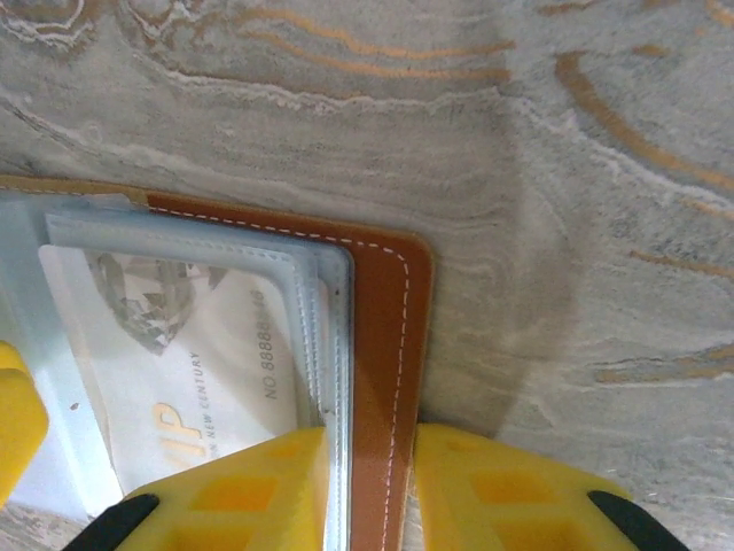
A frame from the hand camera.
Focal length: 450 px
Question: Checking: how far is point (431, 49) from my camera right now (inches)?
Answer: roughly 2.5 in

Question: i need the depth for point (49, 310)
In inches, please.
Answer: roughly 3.9 in

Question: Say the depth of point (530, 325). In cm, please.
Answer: roughly 7.6 cm

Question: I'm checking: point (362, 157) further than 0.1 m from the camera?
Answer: no

